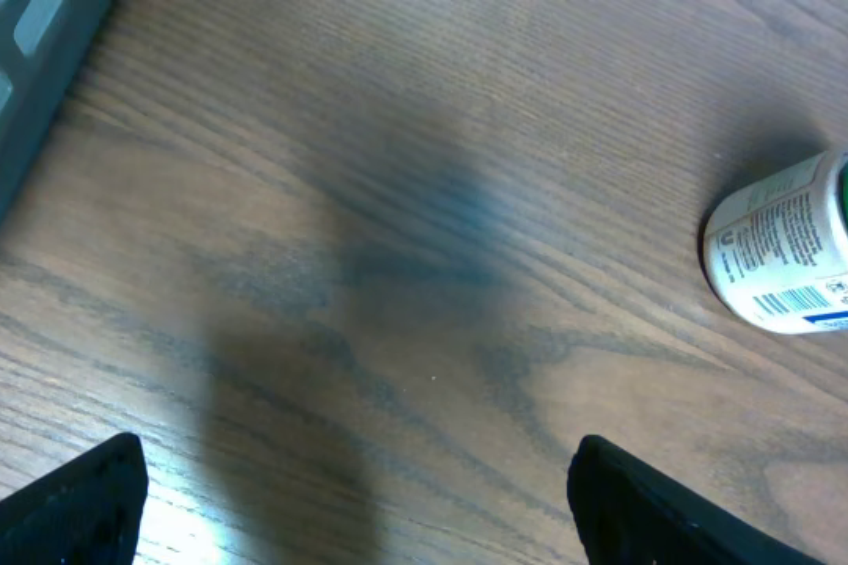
[request] What is the Euclidean distance from the gripper fingertips to the bottle at x=787, y=244? Answer in mm. Leave out the unit.
[reply] 191
